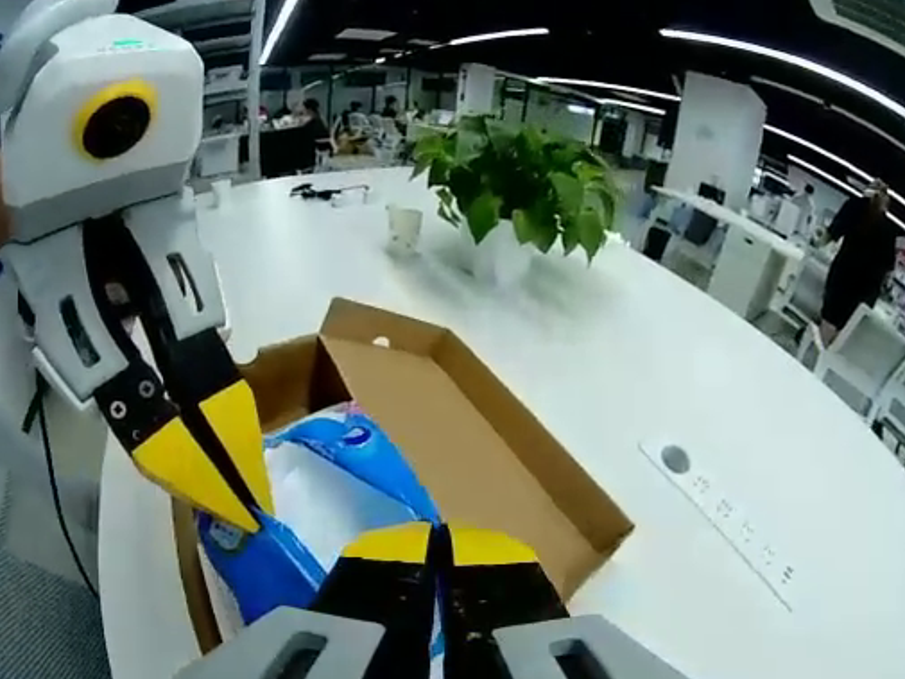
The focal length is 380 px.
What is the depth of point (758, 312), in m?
2.395
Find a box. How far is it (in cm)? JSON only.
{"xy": [484, 457], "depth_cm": 32.4}
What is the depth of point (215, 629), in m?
0.144
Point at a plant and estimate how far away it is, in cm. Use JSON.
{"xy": [493, 171], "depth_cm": 52.8}
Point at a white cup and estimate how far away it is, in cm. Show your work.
Location: (405, 223)
Edges: (405, 208), (405, 255)
Apparent span = 255 − 208 = 47 px
Real span ≈ 9.5 cm
Distance from the camera = focal length × real span / apparent span = 380 × 9.5 / 47 = 76.8 cm
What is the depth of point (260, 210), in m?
0.995
